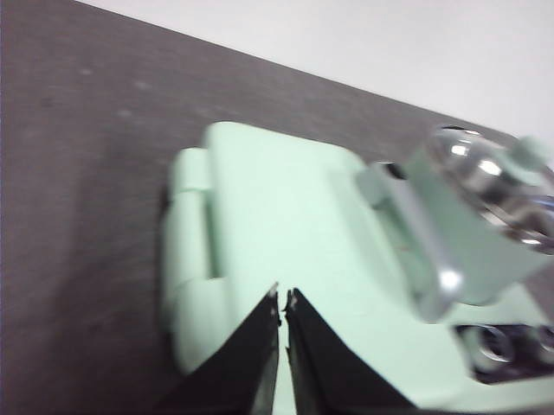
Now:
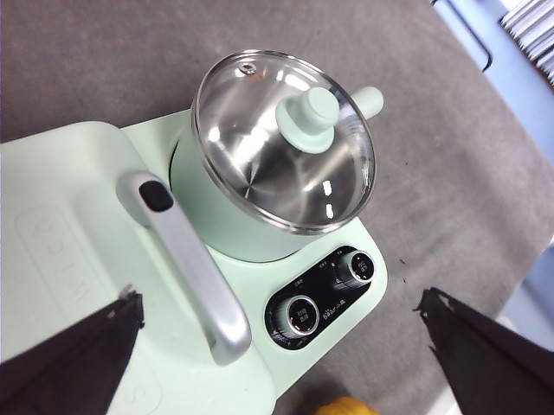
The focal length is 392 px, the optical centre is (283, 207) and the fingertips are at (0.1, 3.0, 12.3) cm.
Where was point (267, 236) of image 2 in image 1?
[482, 244]
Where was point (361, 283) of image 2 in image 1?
[548, 360]
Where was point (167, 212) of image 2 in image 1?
[405, 181]
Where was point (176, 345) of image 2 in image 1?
[385, 286]
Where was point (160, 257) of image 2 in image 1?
[381, 231]
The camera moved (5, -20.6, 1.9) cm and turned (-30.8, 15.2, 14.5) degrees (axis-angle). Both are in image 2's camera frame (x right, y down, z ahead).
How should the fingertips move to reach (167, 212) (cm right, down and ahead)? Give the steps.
Same point in image 1: (405, 181)
Lens distortion: small
Corrected for the turn = (405, 181) rotated by (30.8, -15.2, -14.5) degrees = (268, -79)
Disparity in y = -79 - 212 = -291 px
Pixels from centre = -79 - 207 = -286 px
Depth = (focal length · move down - pixels from centre · move ahead) / disparity = (392 · (-20.6) - (-286) · 1.9) / (-291) = (-8075.2 - (-543.4)) / (-291) = -7531.8 / (-291) = 25.9 cm
Right of the camera = (x - centre x) · depth / focal length = (167 - 283) · 25.9 / 392 = -7.7 cm
Down from the camera = (y - centre y) · depth / focal length = (212 - 207) · 25.9 / 392 = 0.3 cm
Offset = (right, down, depth) - fingertips = (-7.7, 0.3, 25.9) - (0.1, 3.0, 12.3) = (-7.8, -2.7, 13.6) cm
Between the fingers? no
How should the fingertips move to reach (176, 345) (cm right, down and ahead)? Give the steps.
Same point in image 1: (385, 286)
Lens distortion: small
Corrected for the turn = (385, 286) rotated by (30.8, -15.2, -14.5) degrees = (269, 55)
Disparity in y = 55 - 345 = -290 px
Pixels from centre = 55 - 207 = -152 px
Depth = (focal length · move down - pixels from centre · move ahead) / disparity = (392 · (-20.6) - (-152) · 1.9) / (-290) = (-8075.2 - (-288.8)) / (-290) = -7786.4 / (-290) = 26.8 cm
Right of the camera = (x - centre x) · depth / focal length = (176 - 283) · 26.8 / 392 = -7.3 cm
Down from the camera = (y - centre y) · depth / focal length = (345 - 207) · 26.8 / 392 = 9.4 cm
Offset = (right, down, depth) - fingertips = (-7.3, 9.4, 26.8) - (0.1, 3.0, 12.3) = (-7.4, 6.4, 14.5) cm
Between the fingers? no
